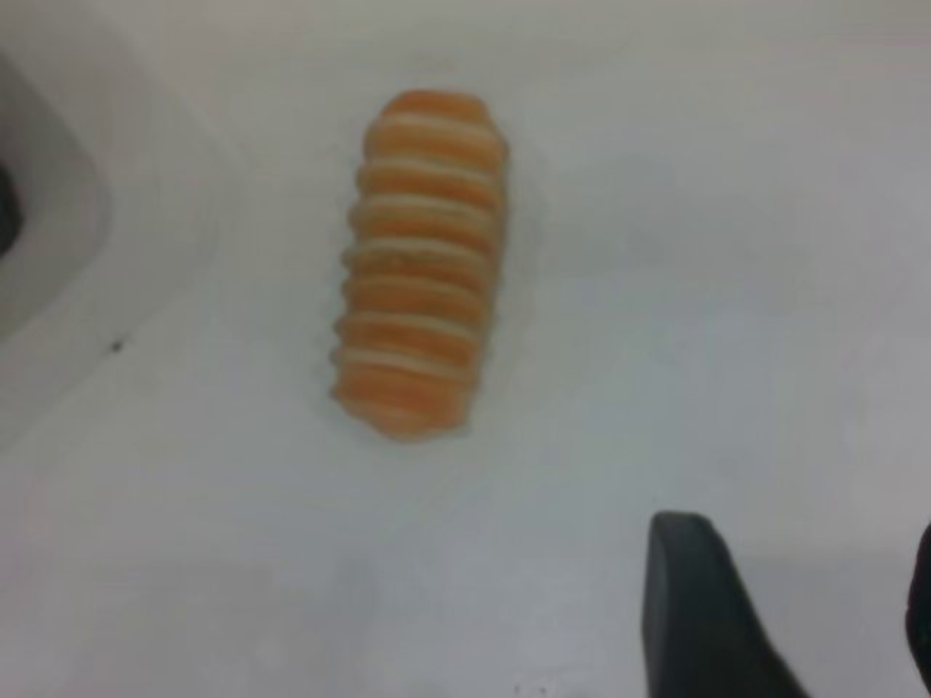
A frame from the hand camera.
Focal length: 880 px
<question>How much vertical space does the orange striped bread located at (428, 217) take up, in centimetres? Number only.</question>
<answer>4.4</answer>
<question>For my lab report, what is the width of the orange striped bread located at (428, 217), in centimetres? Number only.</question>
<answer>6.2</answer>
